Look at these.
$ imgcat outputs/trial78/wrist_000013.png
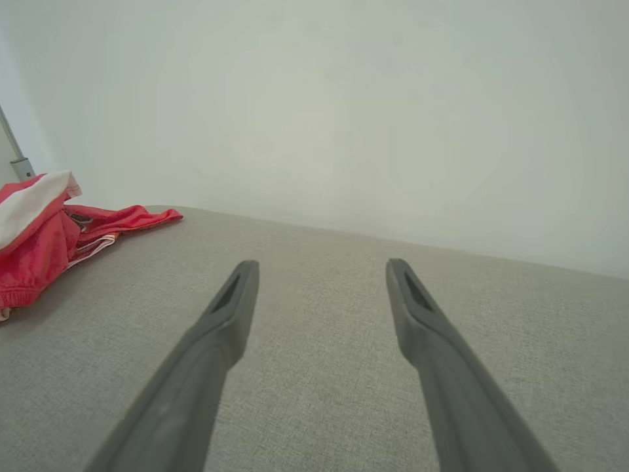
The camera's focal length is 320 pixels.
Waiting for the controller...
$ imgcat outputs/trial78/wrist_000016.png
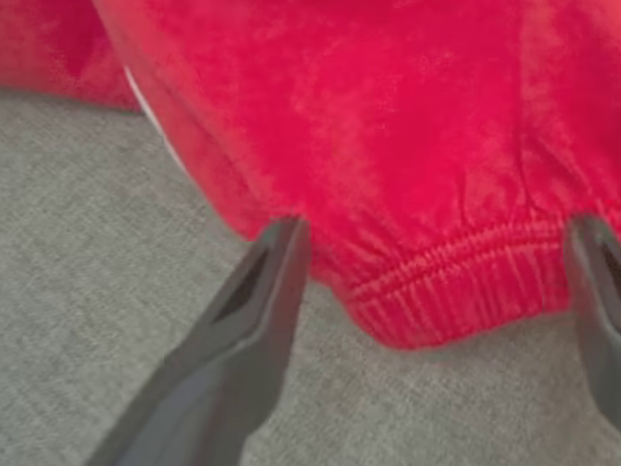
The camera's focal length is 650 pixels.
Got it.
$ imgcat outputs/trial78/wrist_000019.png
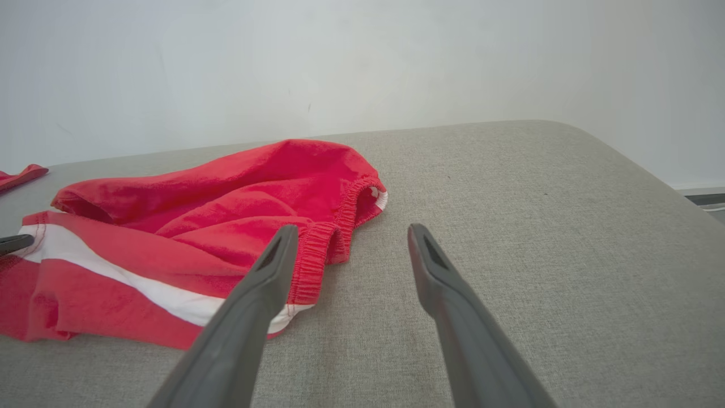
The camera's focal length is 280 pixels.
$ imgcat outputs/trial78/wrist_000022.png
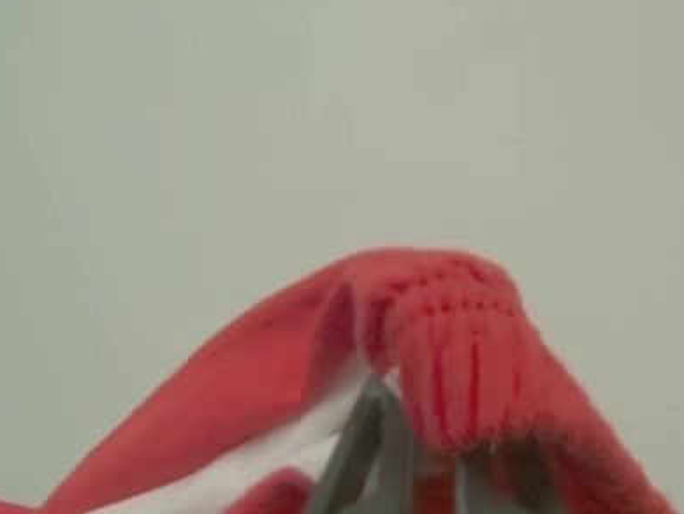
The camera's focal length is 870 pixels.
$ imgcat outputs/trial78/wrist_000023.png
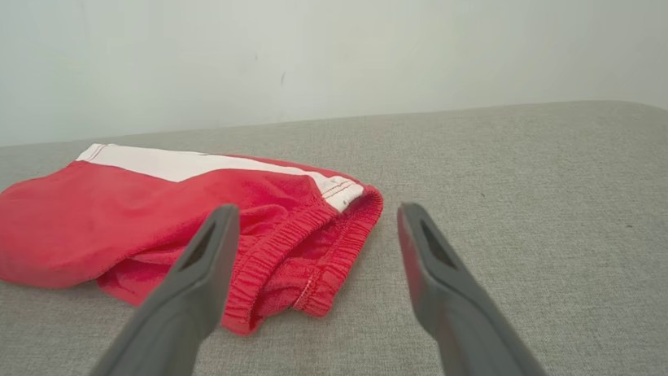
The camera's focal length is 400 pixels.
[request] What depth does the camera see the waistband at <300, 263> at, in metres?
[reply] About 0.21 metres
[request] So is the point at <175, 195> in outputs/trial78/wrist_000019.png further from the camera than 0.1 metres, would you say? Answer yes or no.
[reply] Yes
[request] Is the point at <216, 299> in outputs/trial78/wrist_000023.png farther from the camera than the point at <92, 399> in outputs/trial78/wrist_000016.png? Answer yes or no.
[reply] No
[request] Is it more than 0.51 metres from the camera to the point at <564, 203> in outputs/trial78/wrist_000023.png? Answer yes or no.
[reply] No
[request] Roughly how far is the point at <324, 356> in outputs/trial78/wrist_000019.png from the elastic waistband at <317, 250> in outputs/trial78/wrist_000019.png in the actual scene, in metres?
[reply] About 0.06 metres
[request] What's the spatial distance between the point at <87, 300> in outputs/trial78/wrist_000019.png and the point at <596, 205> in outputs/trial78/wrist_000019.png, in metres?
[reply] About 0.40 metres
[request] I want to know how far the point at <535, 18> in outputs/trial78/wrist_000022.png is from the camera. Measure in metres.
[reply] About 0.48 metres
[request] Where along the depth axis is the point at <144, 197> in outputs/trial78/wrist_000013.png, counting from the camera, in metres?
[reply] About 0.85 metres
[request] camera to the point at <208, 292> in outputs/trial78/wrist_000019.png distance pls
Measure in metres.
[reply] About 0.16 metres
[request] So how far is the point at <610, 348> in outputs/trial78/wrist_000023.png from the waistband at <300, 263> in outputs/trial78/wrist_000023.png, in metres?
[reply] About 0.16 metres
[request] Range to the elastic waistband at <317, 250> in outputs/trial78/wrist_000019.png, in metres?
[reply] About 0.17 metres
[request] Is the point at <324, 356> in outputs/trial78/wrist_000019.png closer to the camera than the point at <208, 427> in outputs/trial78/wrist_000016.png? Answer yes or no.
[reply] No
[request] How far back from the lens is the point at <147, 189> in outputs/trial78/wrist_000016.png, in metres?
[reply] About 0.15 metres
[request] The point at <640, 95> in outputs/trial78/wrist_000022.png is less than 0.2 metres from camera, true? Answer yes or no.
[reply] No
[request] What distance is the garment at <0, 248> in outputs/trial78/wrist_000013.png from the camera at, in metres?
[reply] About 0.30 metres
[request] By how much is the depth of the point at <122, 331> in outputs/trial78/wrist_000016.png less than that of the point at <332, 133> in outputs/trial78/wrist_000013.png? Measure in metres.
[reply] 0.42 metres
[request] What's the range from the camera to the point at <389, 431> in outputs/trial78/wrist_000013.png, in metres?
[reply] About 0.20 metres
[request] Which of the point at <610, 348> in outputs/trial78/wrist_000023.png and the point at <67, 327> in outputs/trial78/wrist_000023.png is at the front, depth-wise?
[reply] The point at <610, 348> in outputs/trial78/wrist_000023.png
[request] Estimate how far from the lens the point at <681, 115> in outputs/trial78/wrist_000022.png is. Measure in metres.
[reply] About 0.45 metres
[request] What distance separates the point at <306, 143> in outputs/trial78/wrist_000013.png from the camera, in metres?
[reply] About 0.58 metres
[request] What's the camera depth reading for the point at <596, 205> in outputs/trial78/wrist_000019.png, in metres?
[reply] About 0.25 metres
